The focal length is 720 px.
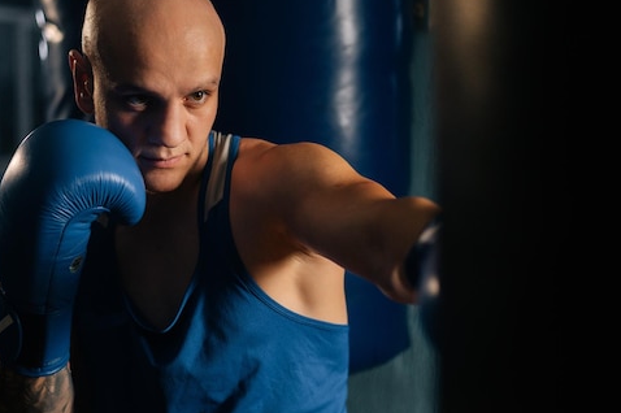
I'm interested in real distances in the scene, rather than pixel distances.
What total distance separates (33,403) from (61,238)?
12.7 inches

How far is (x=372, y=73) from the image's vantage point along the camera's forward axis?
1.39 m

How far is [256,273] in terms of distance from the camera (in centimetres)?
105

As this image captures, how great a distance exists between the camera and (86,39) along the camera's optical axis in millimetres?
1065

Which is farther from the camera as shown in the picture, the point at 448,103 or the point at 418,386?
the point at 418,386

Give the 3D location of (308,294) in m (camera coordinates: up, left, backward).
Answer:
(-0.13, 0.00, -1.11)

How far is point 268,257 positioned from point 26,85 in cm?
619

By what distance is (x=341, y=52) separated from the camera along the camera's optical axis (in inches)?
53.3

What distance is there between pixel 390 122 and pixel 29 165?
73 centimetres

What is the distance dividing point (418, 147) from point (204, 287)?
0.78 metres

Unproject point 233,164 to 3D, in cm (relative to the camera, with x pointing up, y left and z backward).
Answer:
(6, 12, -110)

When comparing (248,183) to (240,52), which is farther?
(240,52)

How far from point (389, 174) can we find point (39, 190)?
0.73 m

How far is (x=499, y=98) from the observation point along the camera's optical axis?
32 cm

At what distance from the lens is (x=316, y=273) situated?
110cm

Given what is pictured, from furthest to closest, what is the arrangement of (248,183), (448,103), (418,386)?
(418,386)
(248,183)
(448,103)

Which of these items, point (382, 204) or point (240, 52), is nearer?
point (382, 204)

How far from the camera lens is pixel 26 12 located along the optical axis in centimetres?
664

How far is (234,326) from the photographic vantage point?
1067mm

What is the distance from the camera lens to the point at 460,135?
1.08 ft

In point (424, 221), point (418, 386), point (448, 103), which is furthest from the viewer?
point (418, 386)

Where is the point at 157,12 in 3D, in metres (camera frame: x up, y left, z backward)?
(0.26, 0.21, -0.98)

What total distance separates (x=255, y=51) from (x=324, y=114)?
173mm
